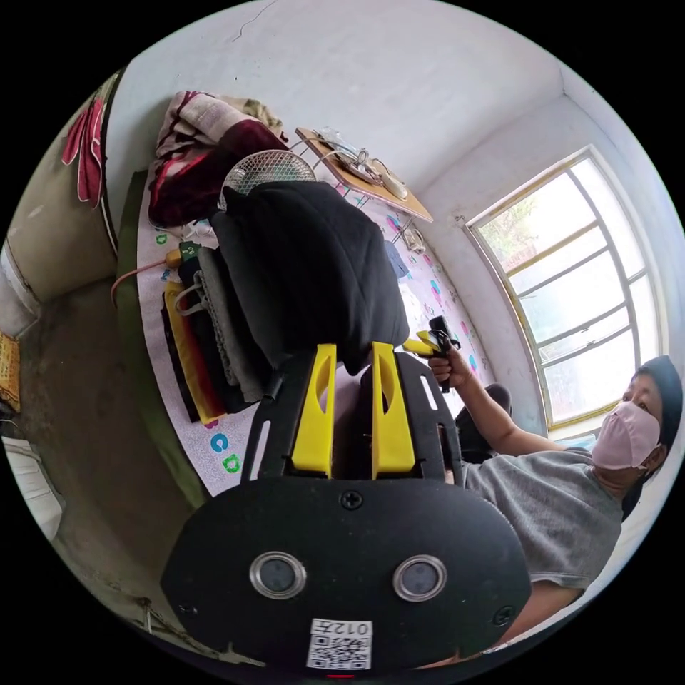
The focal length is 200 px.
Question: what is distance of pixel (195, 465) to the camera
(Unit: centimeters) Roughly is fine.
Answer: 31 cm

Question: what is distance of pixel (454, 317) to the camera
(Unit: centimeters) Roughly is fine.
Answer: 164 cm

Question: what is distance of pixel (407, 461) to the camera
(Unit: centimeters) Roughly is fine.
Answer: 6 cm

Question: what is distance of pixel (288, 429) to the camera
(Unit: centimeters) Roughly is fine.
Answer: 7 cm

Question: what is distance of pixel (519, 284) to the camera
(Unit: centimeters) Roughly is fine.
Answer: 151 cm

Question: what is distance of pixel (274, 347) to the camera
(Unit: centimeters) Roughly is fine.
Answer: 21 cm

